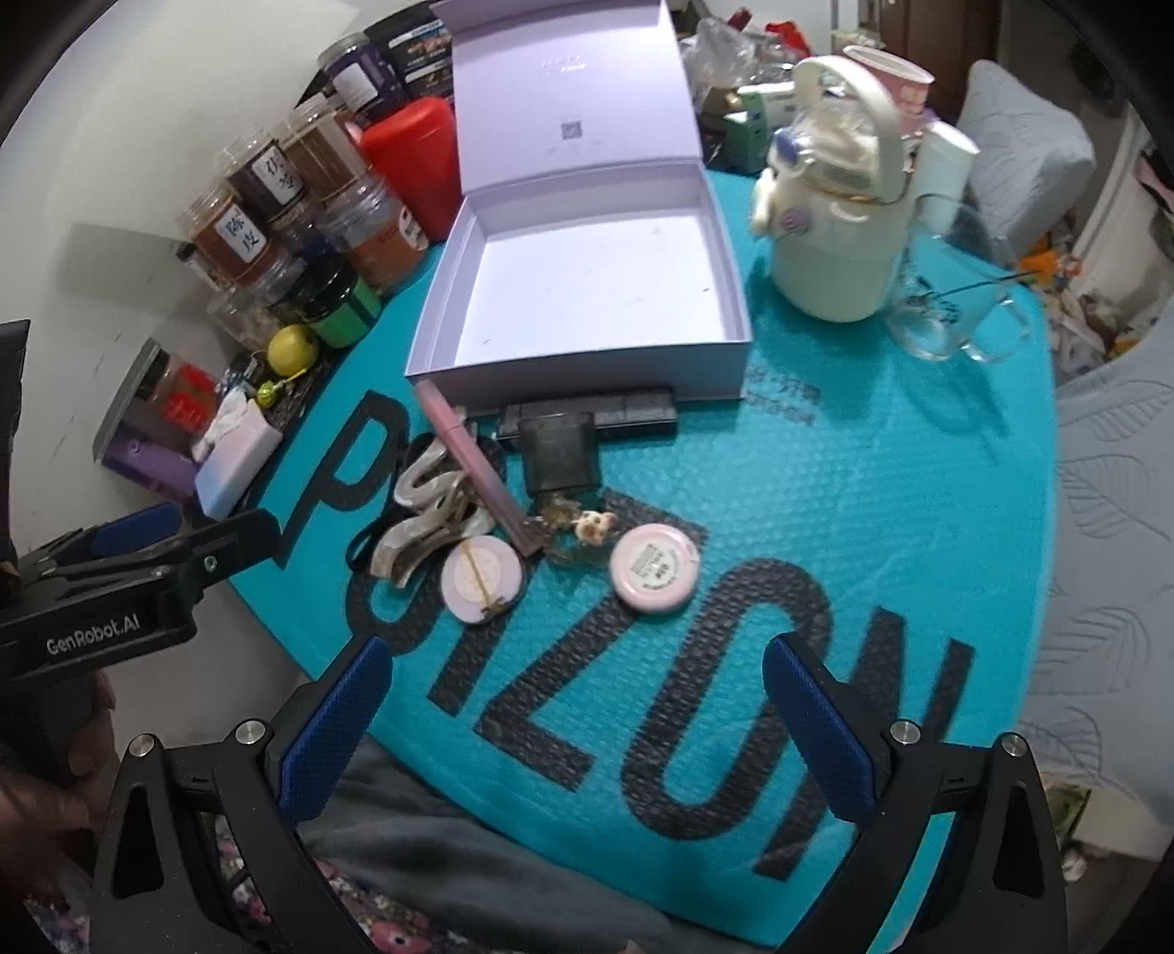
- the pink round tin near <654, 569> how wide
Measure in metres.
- Something like 0.050 metres.
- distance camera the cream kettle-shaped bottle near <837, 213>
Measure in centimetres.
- Roughly 18.9 centimetres.
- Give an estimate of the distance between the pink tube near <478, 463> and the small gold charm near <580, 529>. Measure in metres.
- Estimated: 0.078 metres.
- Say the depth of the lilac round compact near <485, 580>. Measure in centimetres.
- It's 26.4 centimetres away.
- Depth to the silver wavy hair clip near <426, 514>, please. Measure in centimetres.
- I'd say 26.6 centimetres.
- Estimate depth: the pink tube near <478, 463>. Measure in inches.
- Roughly 10.6 inches.
